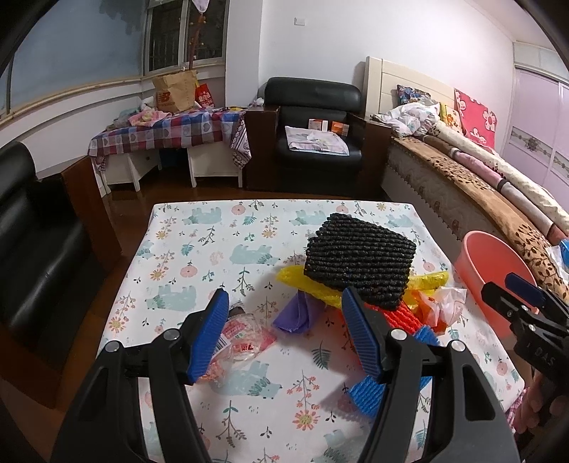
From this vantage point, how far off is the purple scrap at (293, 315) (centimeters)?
21.0
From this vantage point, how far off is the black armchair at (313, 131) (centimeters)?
134.6
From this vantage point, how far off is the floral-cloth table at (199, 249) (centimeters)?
29.4
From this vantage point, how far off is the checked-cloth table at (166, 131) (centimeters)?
113.8
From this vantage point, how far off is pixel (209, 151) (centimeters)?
130.0
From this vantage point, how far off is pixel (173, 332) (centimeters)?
7.3
